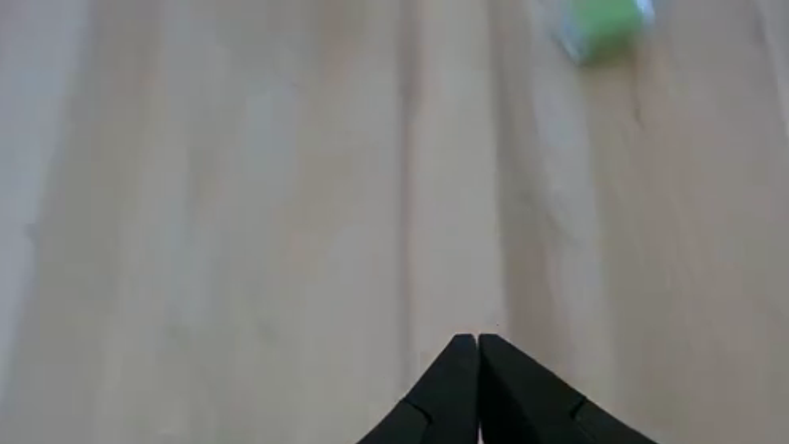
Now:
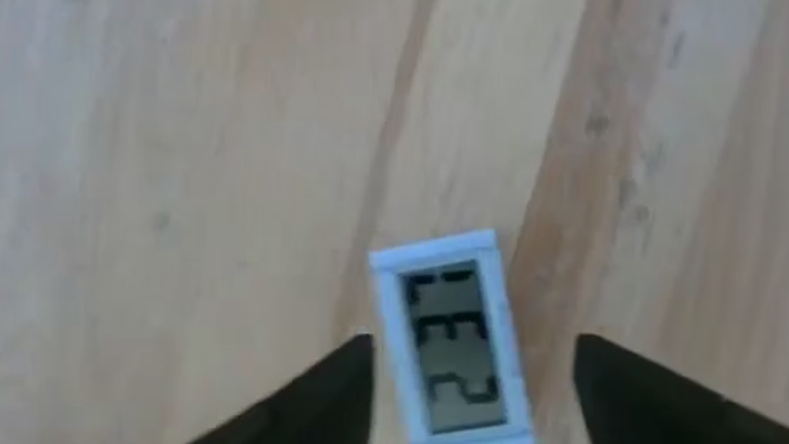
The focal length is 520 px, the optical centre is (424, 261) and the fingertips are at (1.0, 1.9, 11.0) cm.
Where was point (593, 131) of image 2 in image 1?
[525, 203]
